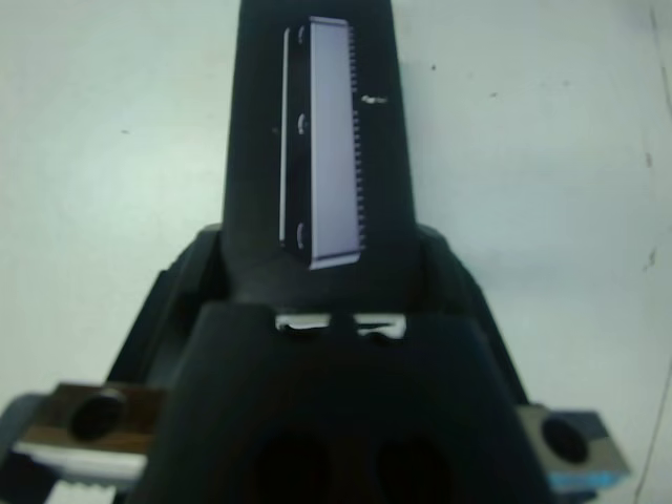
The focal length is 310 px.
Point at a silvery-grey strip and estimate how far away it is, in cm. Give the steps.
Position in the image: (331, 158)
Edges: (311, 142), (354, 142)
Size in pixels = 354 − 311 = 43 px
True size ≈ 1.4 cm
Distance = focal length × true size ÷ size in pixels = 310 × 1.4 ÷ 43 = 10.1 cm
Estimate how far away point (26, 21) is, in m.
0.142
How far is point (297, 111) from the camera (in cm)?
10.2
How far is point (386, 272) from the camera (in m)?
0.090
